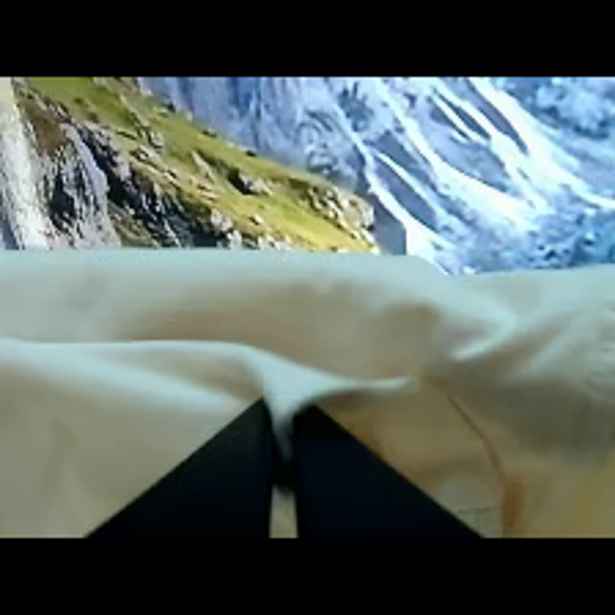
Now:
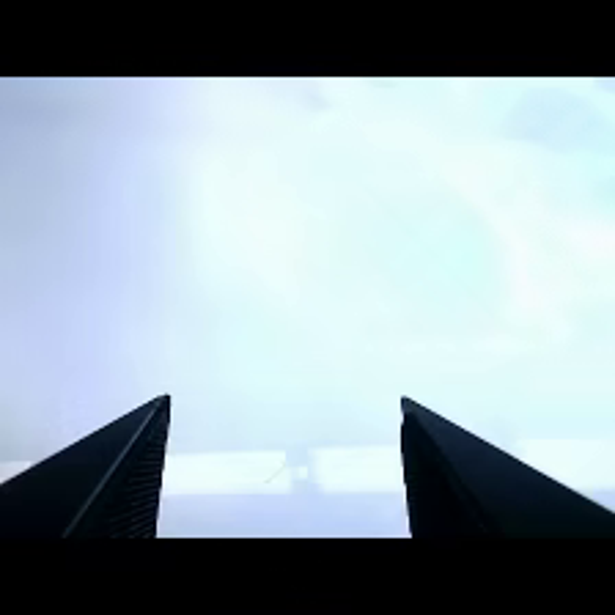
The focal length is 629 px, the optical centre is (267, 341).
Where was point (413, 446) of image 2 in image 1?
on the gripper
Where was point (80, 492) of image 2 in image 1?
on the gripper
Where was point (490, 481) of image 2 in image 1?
on the gripper
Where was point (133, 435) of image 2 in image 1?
on the gripper
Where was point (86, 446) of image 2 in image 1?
on the gripper
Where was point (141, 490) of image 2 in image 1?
on the gripper
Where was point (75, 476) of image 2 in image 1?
on the gripper
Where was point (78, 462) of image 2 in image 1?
on the gripper
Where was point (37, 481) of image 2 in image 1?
on the gripper
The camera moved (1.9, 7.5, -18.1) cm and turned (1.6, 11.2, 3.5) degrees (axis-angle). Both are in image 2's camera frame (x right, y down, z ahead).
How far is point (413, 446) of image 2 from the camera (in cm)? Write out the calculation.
Match in image 1: it moves with the camera, so can't triangulate
Depth by eye ≈ 15.2 cm
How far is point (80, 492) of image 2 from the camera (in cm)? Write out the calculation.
Match in image 1: it moves with the camera, so can't triangulate
Depth by eye ≈ 11.2 cm
